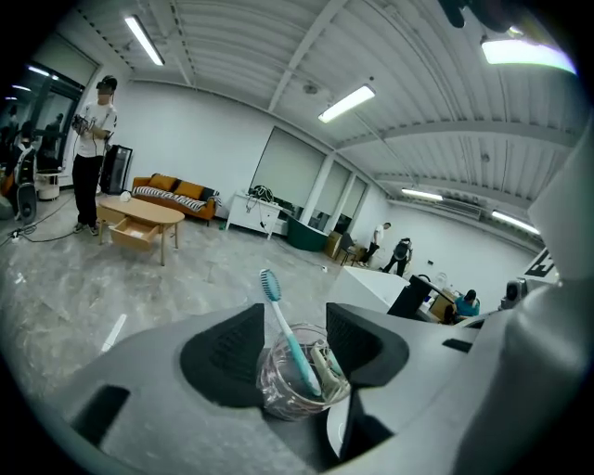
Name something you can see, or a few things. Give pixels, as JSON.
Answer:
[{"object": "cup", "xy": [302, 375]}]

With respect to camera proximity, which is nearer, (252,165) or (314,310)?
(314,310)

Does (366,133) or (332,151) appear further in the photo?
(332,151)

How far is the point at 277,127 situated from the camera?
2.841m

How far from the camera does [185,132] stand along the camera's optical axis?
2081mm

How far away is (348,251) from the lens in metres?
3.292

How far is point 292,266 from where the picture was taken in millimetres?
2286

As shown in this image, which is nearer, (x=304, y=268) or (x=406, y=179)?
(x=304, y=268)

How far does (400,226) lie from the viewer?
173.02 inches

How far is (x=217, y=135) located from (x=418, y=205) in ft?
19.451

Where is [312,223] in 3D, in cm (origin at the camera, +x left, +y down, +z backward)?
(-44.4, -43.1, -411.8)

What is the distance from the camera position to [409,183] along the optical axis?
296.1 centimetres

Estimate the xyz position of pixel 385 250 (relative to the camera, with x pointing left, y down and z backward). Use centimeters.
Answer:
(-326.1, 45.9, -468.6)

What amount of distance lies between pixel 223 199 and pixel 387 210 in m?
5.538

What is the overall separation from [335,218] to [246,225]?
2651 millimetres

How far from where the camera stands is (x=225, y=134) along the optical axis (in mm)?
2470

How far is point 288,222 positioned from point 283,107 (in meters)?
2.657

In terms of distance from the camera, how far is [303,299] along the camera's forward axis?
5.126 ft
